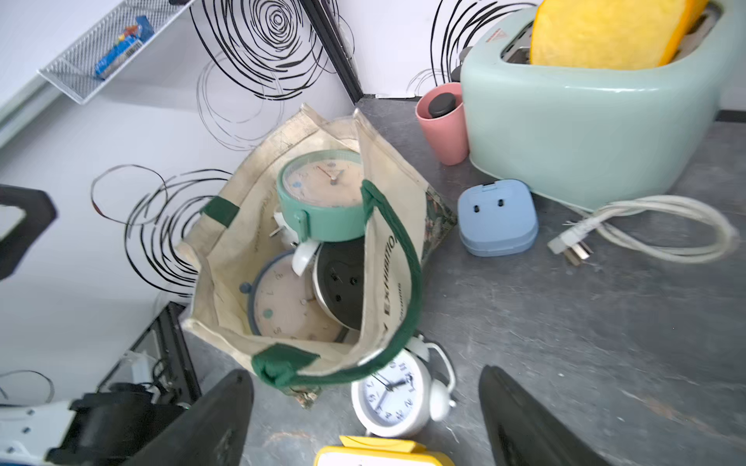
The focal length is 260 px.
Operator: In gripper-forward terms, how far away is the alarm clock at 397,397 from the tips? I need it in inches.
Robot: 4.8 inches forward.
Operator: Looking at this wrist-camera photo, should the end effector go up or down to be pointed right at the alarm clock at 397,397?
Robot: Shift down.
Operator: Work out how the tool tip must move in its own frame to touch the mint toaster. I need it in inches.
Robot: Looks like 8.4 inches to the right, 2.1 inches up and 7.6 inches forward.
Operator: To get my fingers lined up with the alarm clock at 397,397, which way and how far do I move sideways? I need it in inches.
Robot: That's 1.4 inches to the right.
